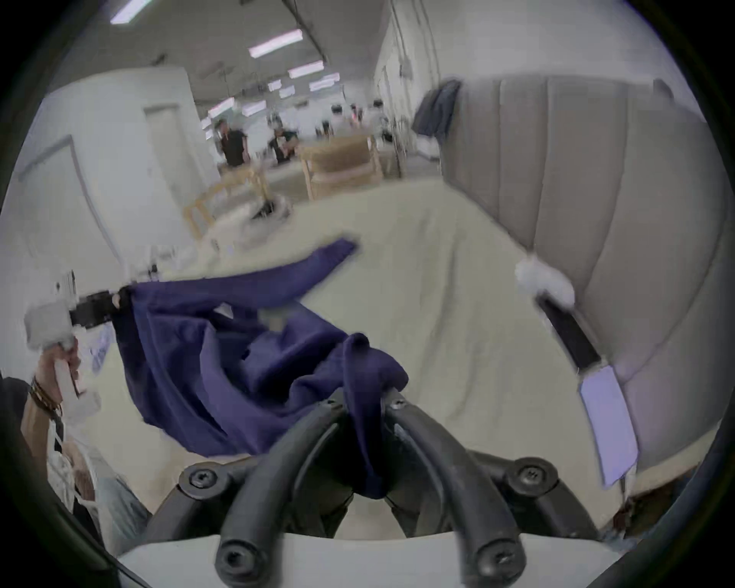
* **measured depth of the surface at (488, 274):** 37.7 cm.
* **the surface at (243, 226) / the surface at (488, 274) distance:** 75.0 cm.
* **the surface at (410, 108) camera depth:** 305.3 cm.
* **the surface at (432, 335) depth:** 31.4 cm.
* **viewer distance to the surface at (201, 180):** 250.9 cm.
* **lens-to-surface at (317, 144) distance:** 113.2 cm.
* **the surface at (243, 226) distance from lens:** 66.0 cm.
